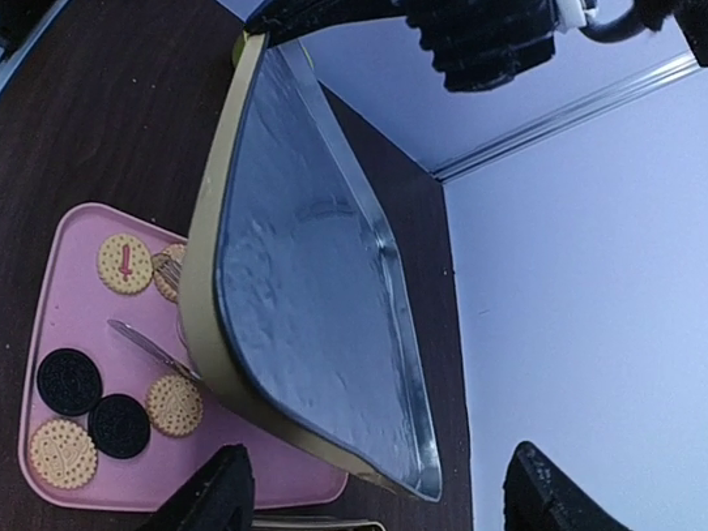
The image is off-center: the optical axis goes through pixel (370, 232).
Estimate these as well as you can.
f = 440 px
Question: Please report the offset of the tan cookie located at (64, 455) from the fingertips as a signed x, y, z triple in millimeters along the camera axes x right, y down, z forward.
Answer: (-197, 88, 119)

